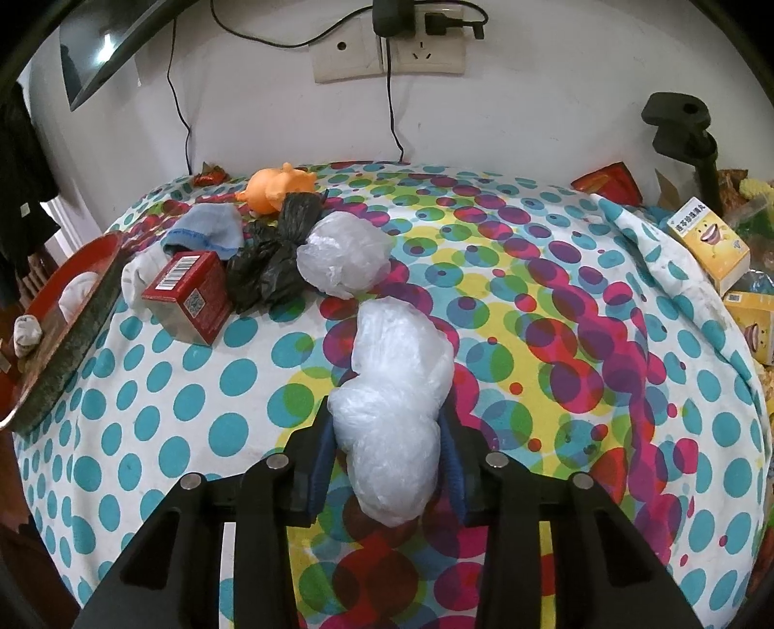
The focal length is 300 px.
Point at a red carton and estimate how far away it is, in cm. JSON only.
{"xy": [186, 295], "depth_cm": 14.1}
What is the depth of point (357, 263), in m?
0.152
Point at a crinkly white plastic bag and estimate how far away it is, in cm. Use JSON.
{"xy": [385, 411], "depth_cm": 9.6}
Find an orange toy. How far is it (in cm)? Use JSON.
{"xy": [267, 188], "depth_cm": 23.2}
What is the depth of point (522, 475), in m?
0.068
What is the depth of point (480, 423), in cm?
12.2
